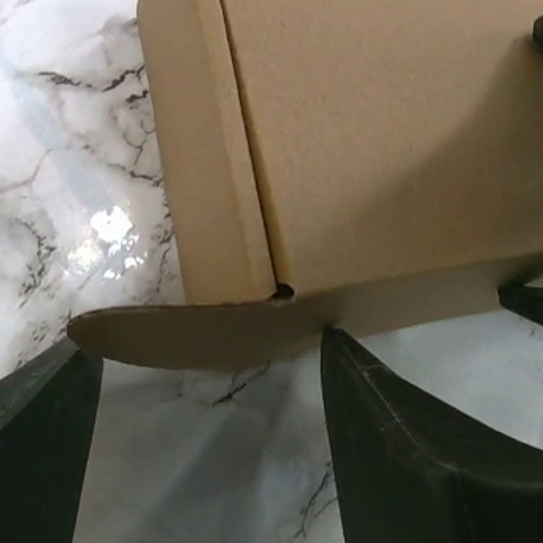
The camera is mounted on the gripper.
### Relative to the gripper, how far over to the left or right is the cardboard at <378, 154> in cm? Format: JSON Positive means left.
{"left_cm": -3.6}

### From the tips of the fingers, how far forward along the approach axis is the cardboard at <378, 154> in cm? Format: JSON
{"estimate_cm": 2.0}

